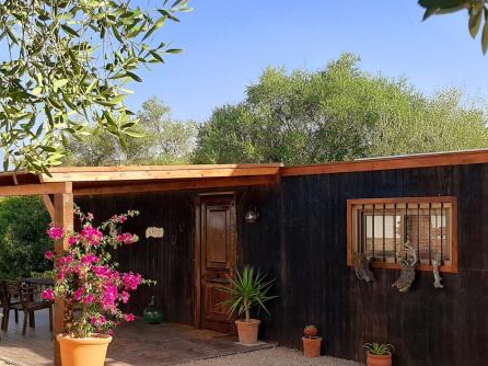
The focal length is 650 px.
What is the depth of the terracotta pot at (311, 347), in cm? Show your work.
Edges: (312, 337), (312, 357)
Real span ≈ 23.3 cm
Span in the image = 357 − 337 = 20 px
Depth = focal length × real span ÷ span in the image = 650 × 23.3 ÷ 20 = 757.2 cm
